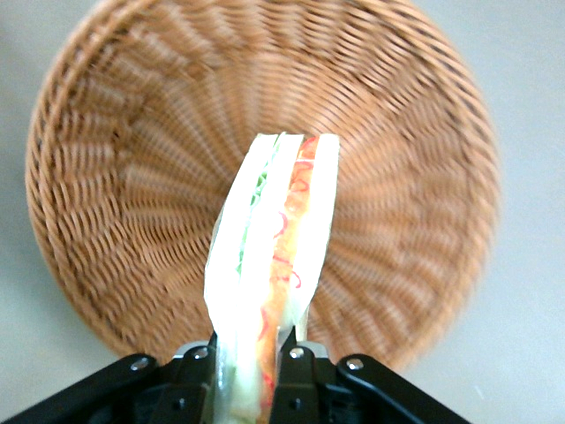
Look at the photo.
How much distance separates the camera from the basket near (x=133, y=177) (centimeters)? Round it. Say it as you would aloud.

Twenty-five centimetres.

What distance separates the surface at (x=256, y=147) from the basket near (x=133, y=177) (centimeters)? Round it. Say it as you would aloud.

Thirteen centimetres.

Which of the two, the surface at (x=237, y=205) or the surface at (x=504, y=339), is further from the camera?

The surface at (x=504, y=339).

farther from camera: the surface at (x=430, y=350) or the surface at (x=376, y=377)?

The surface at (x=430, y=350).

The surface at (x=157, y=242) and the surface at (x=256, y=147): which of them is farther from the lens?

The surface at (x=157, y=242).

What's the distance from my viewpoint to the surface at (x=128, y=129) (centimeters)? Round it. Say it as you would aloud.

Twenty-four centimetres.

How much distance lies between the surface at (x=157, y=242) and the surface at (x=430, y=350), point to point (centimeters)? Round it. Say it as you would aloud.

Twenty-five centimetres.

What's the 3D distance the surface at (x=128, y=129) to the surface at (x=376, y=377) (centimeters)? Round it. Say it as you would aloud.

Twenty-three centimetres.

